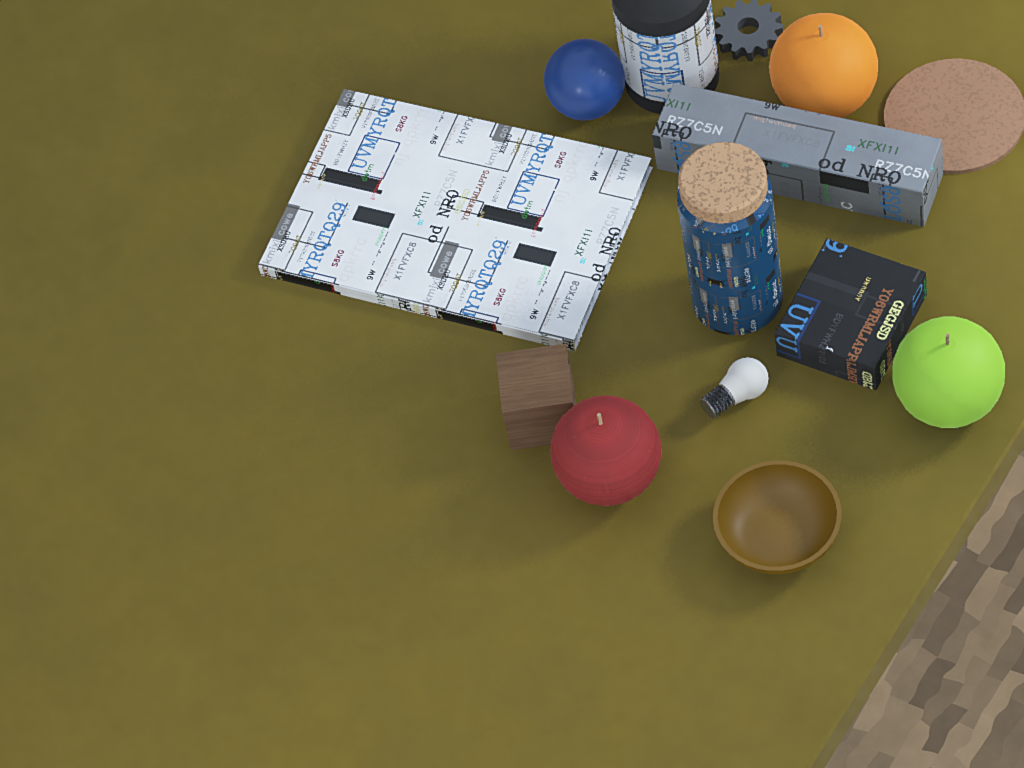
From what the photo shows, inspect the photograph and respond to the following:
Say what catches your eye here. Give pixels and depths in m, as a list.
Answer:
- bowl (777, 516): 2.210 m
- box (808, 152): 2.320 m

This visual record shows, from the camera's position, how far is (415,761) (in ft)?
7.054

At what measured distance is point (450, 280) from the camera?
7.659ft

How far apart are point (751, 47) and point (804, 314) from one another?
24.4 centimetres

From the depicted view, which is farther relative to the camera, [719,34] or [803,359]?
[719,34]

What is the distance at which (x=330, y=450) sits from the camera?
2.285m

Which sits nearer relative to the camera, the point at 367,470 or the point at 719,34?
the point at 367,470

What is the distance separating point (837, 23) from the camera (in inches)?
92.29

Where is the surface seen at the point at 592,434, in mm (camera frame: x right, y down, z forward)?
(51, 32, 2188)

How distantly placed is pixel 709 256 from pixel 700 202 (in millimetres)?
49

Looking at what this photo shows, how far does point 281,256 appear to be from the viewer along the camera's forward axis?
2364 millimetres

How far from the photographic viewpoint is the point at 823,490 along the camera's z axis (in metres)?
2.199

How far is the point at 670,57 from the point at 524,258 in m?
0.171

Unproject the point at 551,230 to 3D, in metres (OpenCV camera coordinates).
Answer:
(0.027, -0.105, 2.347)

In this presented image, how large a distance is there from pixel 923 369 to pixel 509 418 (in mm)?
270

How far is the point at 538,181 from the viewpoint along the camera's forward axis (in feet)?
7.779

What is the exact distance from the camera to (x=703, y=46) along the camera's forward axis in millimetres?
2360
